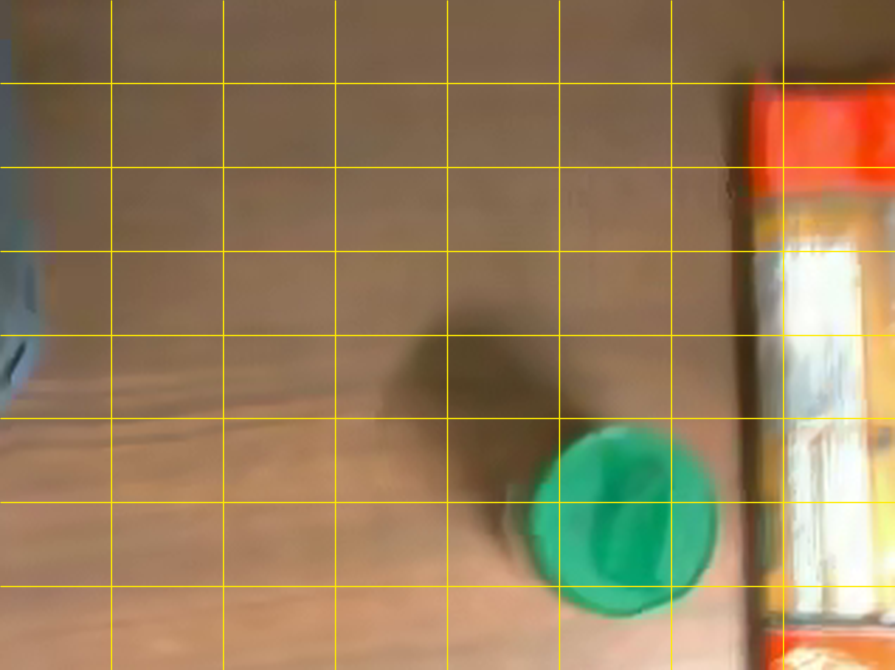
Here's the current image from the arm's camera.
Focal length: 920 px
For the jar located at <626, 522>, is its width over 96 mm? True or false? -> False
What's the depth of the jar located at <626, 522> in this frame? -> 314 mm
